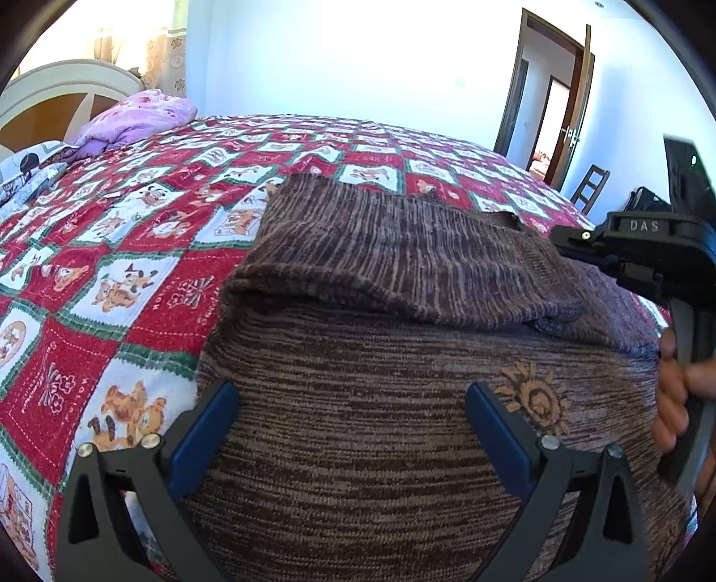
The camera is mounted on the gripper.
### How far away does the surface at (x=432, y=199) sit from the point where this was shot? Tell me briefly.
The distance from the camera to the surface at (x=432, y=199) is 26.9 cm.

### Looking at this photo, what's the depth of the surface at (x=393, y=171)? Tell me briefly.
The depth of the surface at (x=393, y=171) is 34.8 cm.

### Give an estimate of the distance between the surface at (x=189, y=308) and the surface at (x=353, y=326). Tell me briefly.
Straight-line distance, the surface at (x=189, y=308) to the surface at (x=353, y=326): 9.5 cm.

